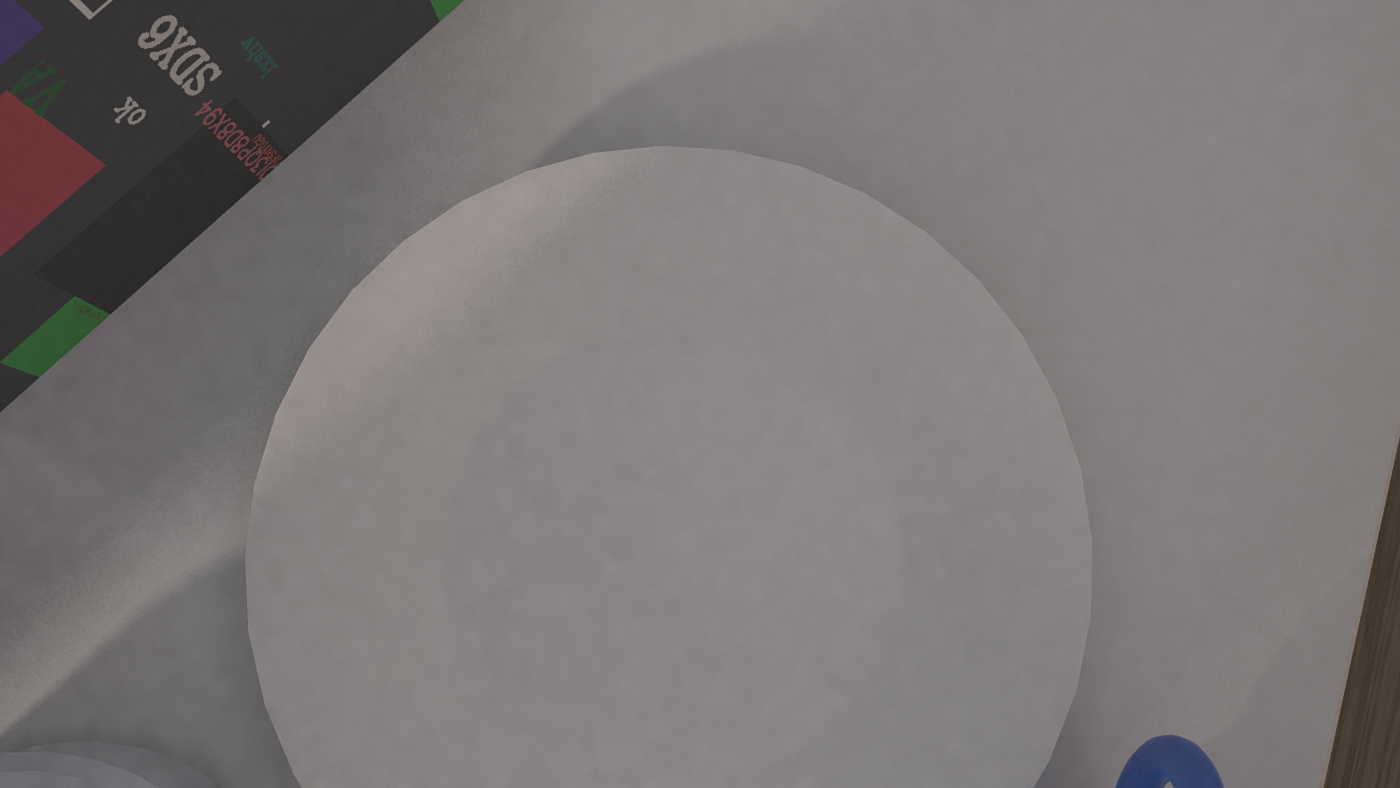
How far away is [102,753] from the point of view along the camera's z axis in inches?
12.47

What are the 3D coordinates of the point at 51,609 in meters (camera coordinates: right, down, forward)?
(-0.174, 0.058, 0.344)

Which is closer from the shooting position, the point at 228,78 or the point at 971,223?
the point at 228,78

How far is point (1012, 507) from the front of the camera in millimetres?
333

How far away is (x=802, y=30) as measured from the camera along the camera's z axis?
1.220ft

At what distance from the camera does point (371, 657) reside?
0.330 metres

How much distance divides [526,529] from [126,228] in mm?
129

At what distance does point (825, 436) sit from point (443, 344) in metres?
0.106

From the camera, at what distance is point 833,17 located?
0.373m

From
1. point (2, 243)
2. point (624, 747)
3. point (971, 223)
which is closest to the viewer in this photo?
point (2, 243)

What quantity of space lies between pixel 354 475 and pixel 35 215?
3.84 inches

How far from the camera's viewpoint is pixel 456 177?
365mm

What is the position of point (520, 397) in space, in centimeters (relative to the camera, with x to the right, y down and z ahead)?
(-4.9, 0.1, 35.0)

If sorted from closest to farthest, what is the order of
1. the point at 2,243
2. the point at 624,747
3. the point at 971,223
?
1. the point at 2,243
2. the point at 624,747
3. the point at 971,223

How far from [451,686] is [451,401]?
7.5 centimetres

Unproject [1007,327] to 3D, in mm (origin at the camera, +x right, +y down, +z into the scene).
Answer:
(80, -17, 335)

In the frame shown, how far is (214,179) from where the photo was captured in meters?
0.345

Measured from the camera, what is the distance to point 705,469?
346 millimetres

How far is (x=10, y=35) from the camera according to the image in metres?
0.251

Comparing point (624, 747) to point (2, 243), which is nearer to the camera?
point (2, 243)

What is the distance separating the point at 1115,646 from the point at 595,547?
0.462 ft

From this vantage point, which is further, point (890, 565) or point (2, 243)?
point (890, 565)

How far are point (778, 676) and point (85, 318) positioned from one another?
0.691ft
